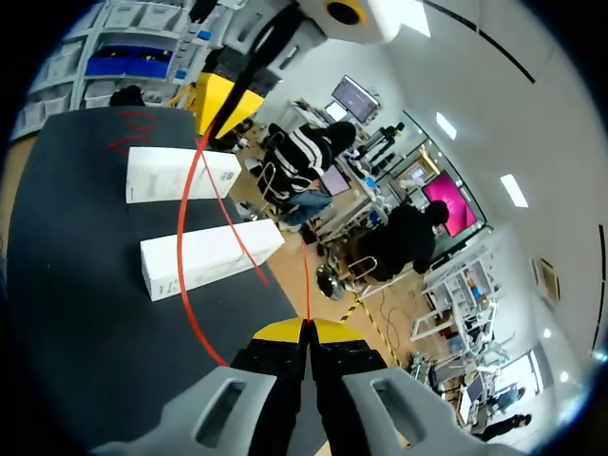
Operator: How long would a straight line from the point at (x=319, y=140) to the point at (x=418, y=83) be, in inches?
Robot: The distance is about 143.5 inches.
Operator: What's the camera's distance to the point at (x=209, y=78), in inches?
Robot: It's 3.4 inches away.
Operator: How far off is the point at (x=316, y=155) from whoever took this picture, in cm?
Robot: I'd say 110.6 centimeters.
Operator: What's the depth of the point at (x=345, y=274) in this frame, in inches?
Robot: That's 69.3 inches.
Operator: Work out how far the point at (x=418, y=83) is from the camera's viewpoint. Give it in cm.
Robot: Approximately 273.4 centimeters.
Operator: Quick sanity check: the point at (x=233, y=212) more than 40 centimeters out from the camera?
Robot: Yes.
